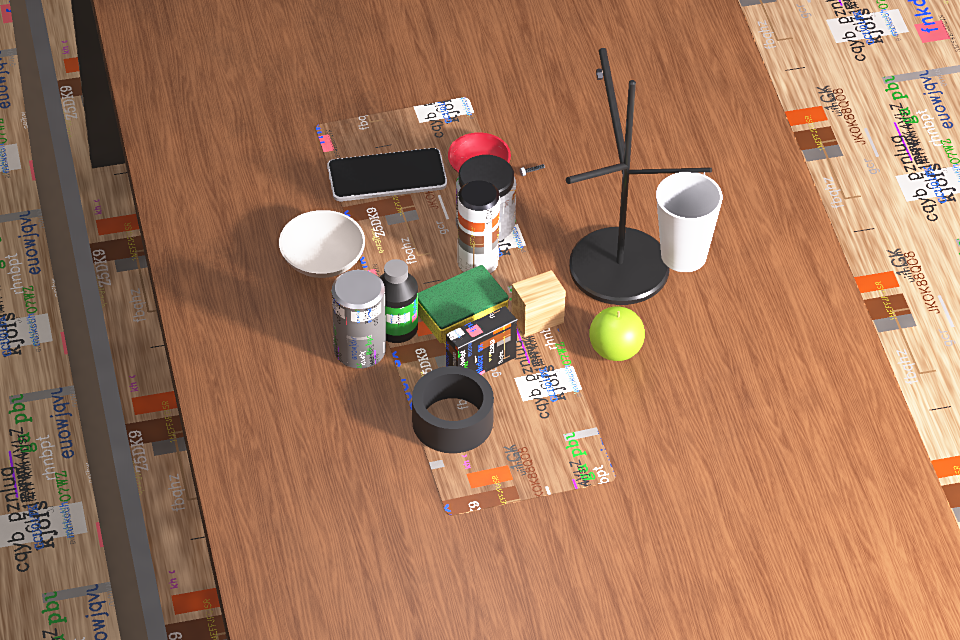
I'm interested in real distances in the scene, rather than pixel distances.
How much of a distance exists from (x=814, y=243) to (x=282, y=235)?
2.298 feet

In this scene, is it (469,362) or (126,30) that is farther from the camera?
(126,30)

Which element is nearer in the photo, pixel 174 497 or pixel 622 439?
pixel 622 439

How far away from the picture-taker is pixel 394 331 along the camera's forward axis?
3.839 m

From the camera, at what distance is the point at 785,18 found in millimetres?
5246

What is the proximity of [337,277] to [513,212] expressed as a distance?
0.987ft

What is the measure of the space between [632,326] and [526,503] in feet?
0.915

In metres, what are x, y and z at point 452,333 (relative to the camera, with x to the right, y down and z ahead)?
(-0.034, 0.017, 3.770)

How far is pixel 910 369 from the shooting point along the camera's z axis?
472.3cm

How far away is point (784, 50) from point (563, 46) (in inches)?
41.60

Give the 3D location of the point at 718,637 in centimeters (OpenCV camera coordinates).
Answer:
(28.2, 37.5, 356.2)

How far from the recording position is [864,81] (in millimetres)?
5146

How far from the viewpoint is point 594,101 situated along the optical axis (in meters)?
4.151

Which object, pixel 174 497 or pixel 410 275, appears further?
pixel 174 497

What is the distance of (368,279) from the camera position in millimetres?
3765

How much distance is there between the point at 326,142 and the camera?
4.091 meters

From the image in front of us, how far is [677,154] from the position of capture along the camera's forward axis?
408.6 cm
